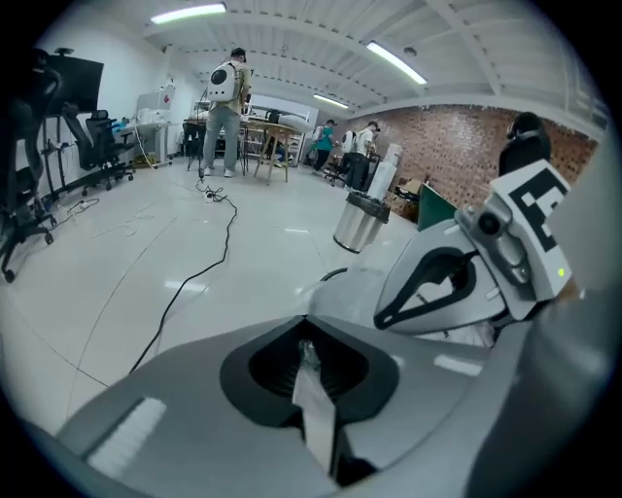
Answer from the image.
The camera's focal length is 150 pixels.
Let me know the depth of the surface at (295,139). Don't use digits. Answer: four hundred sixty-eight centimetres
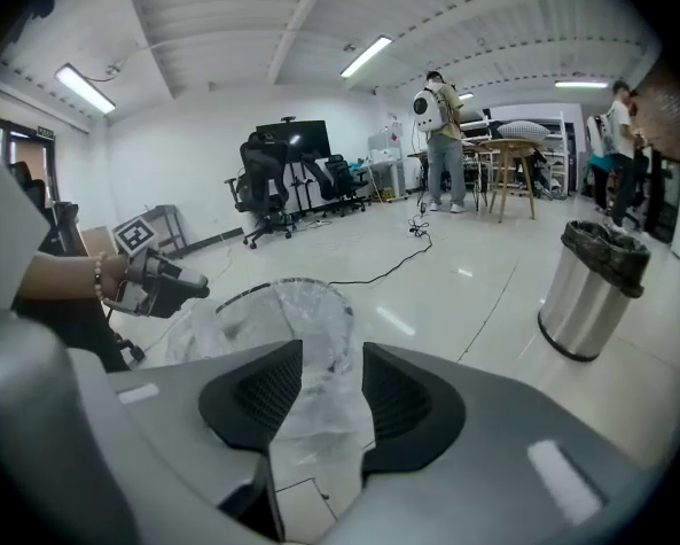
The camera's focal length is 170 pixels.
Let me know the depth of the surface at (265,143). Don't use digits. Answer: one hundred twenty-nine centimetres
